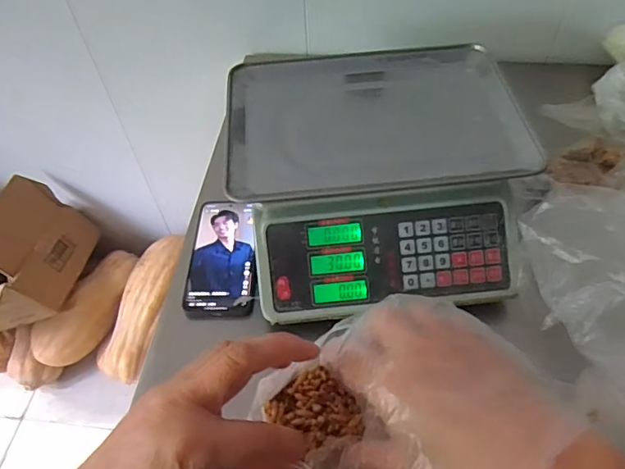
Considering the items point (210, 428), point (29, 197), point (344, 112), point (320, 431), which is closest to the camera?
point (210, 428)

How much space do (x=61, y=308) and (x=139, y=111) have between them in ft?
1.687

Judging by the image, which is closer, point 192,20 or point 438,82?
point 438,82

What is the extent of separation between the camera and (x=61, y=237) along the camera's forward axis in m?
1.195

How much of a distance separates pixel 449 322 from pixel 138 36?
0.926 meters

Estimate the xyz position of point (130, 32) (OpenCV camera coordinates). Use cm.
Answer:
(-35.1, -39.1, 95.7)

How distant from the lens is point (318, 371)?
0.307 m

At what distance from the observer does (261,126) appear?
0.571 metres

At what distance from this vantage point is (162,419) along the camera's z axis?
0.738ft

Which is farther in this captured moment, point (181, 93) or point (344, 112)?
point (181, 93)

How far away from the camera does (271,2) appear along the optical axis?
1103mm

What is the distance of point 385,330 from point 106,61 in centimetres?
89.3

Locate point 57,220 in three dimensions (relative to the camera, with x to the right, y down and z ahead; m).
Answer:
(-0.624, -0.035, 1.210)

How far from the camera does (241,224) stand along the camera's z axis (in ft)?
2.059

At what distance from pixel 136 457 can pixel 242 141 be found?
15.44 inches

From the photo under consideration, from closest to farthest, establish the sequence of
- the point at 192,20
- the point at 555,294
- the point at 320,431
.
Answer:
the point at 320,431 < the point at 555,294 < the point at 192,20

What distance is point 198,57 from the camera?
1074mm

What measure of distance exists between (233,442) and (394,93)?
0.488 meters

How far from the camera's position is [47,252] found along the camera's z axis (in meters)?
1.193

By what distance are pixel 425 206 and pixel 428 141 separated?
0.082 meters

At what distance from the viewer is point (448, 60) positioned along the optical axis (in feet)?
2.063

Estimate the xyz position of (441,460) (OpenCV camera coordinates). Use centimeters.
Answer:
(5.3, 9.3, 20.5)

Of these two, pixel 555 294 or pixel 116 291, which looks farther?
pixel 116 291
